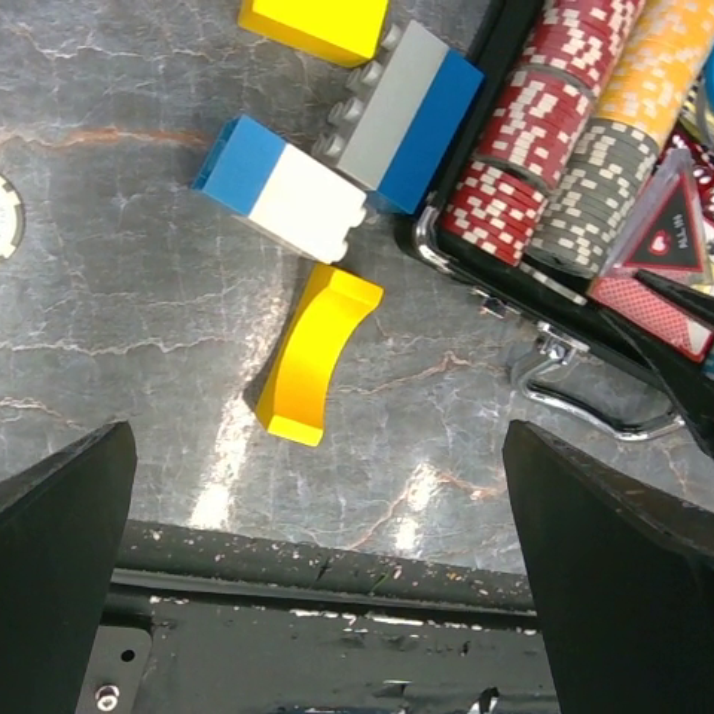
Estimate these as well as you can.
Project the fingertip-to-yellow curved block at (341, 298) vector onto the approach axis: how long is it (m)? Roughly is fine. 0.11m
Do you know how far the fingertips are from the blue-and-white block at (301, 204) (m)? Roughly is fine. 0.13m
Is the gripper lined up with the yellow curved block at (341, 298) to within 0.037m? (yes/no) no
